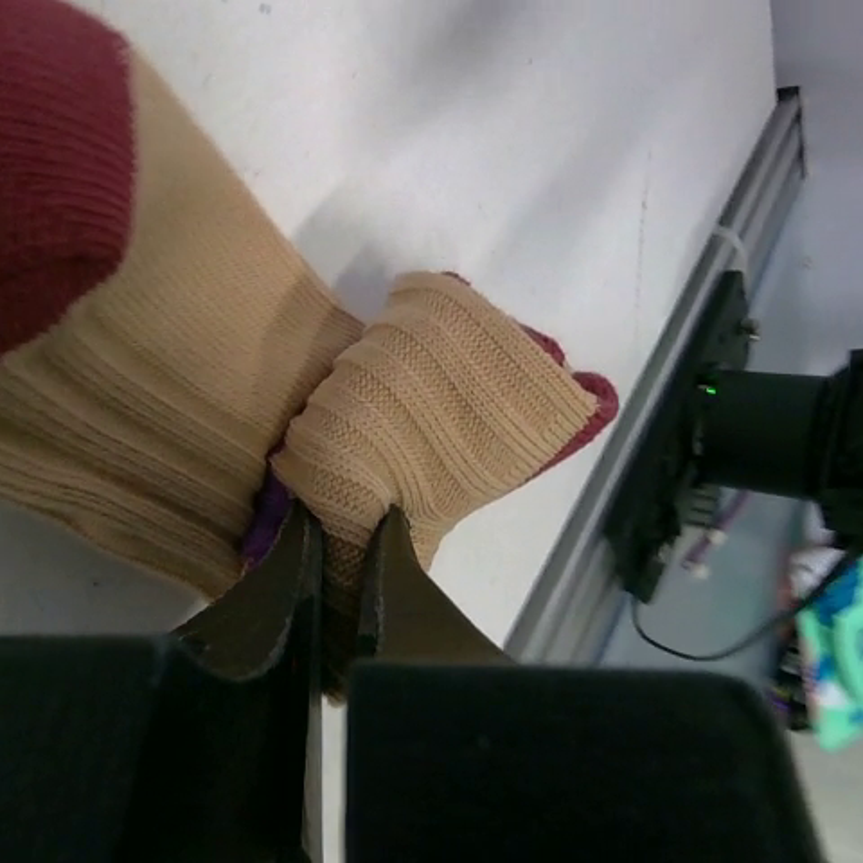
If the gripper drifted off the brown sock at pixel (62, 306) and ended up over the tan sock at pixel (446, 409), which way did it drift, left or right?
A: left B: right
B
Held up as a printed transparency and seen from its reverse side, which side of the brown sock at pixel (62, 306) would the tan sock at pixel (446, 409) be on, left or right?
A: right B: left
B
